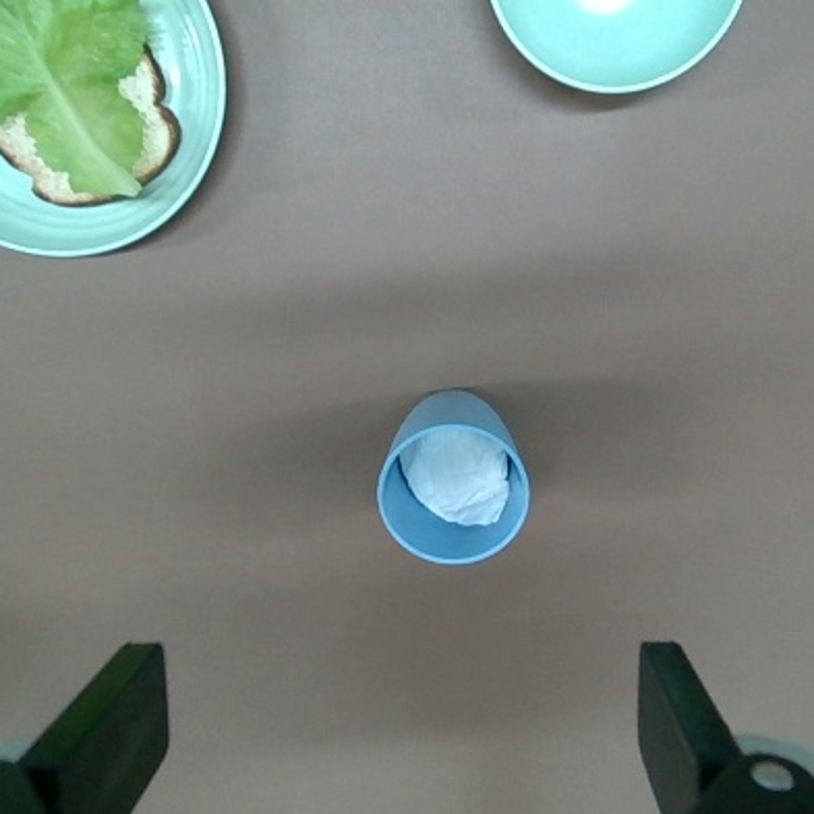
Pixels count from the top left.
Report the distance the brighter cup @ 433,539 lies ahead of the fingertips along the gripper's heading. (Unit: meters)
0.278 meters

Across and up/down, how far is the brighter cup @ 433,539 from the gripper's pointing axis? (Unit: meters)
left 0.002 meters; down 0.064 meters

